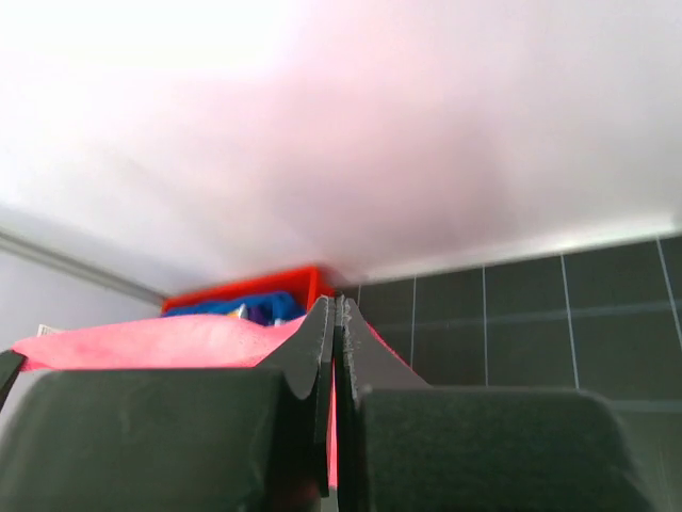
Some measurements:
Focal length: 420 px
> Distance of the point at (436,136) from camera < 0.2 m? (yes/no)
No
> Depth reading at the point at (544,219)? In meters, please.
0.520
> What is the Euclidean distance between the point at (359,285) and the point at (221,288)? In meters, please.
0.289
